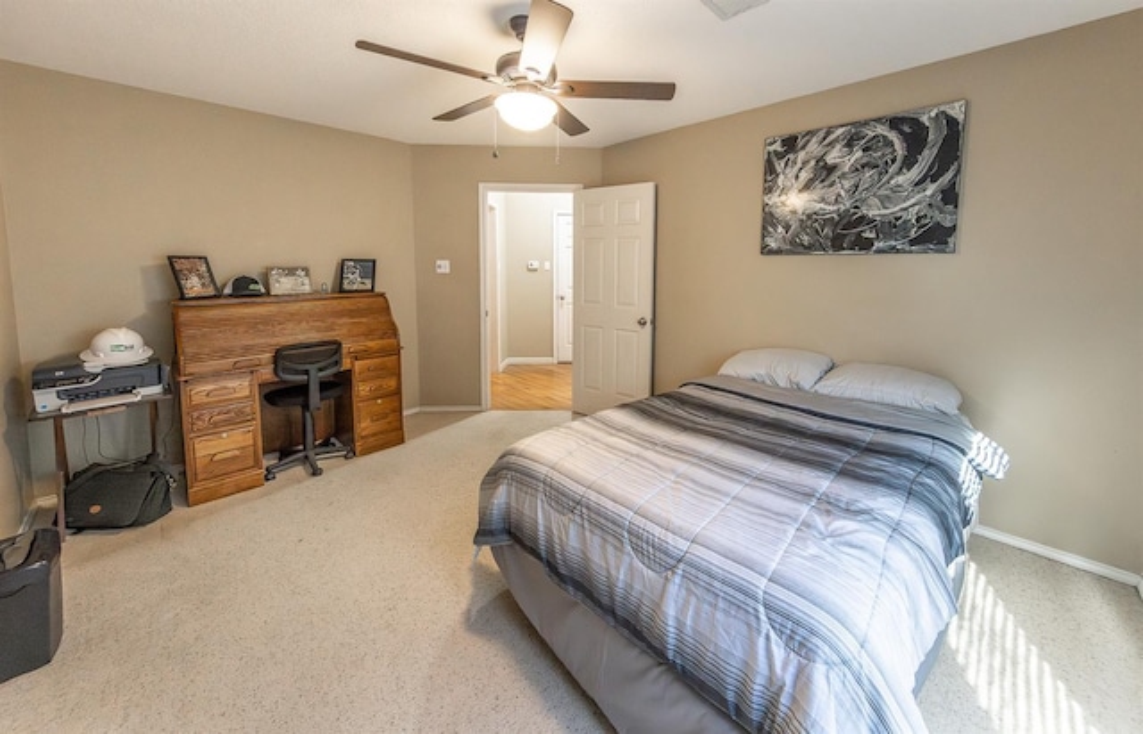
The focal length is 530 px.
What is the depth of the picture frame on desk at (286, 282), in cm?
378.3
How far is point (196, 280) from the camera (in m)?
3.322
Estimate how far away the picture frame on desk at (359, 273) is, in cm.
418.4
